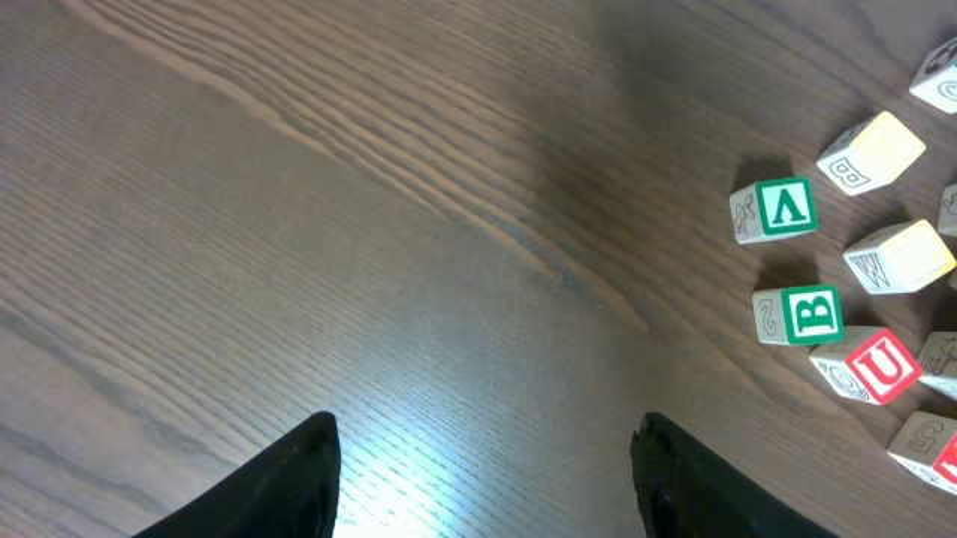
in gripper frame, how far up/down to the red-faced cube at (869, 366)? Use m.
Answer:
It's 0.084 m down in the gripper's frame.
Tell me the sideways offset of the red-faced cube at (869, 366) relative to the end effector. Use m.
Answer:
Close to 0.203 m right.
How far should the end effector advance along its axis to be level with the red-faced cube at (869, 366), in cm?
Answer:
13.3 cm ahead.
